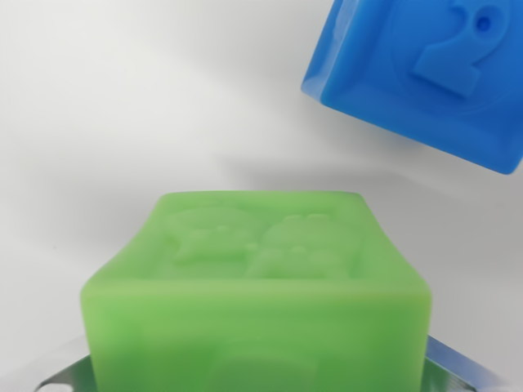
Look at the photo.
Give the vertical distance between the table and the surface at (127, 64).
It's 0mm up.
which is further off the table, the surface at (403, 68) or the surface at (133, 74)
The surface at (403, 68) is higher.
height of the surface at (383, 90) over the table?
It's 49mm up.
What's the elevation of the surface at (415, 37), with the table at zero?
Its height is 50mm.
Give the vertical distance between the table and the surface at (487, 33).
It's 50mm up.
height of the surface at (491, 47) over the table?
Its height is 50mm.
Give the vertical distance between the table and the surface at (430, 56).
Its height is 50mm.
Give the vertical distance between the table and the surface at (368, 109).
Its height is 50mm.
